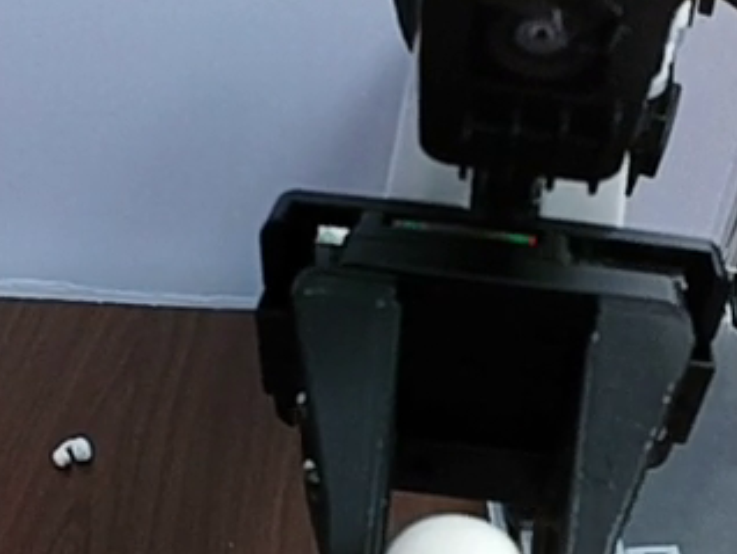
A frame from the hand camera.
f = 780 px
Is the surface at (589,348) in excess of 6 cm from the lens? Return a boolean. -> True
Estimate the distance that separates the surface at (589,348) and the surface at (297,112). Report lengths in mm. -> About 558 mm
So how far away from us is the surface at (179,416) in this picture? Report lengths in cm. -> About 58 cm
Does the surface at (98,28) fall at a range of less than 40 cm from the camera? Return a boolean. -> False
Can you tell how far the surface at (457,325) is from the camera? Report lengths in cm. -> About 15 cm
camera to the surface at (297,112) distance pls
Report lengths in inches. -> About 26 in
